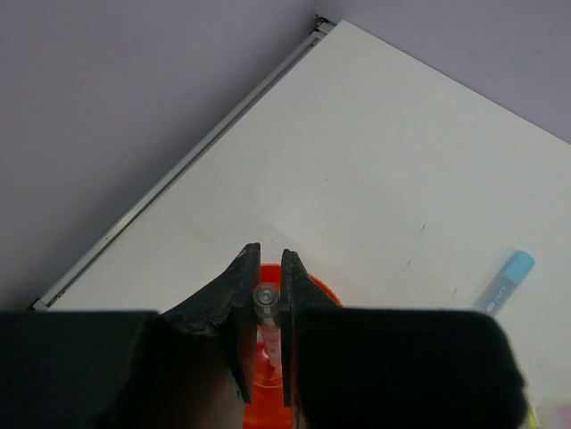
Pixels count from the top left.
The camera sees the thin grey pen at pixel (266, 299) at a depth of 11cm.
Of the cup at pixel (271, 410) and the spot at pixel (486, 131), the shallower in depth is the cup at pixel (271, 410).
Of the spot at pixel (253, 31) and the spot at pixel (17, 149), the lower depth value goes to the spot at pixel (17, 149).
The camera depth at the spot at pixel (486, 214) is 47cm.
Relative to the camera, the spot at pixel (469, 194) sits at a depth of 48cm.
From the lens, the spot at pixel (430, 96) is about 54cm away.
From where the picture was taken, the spot at pixel (461, 91) is about 55cm away.
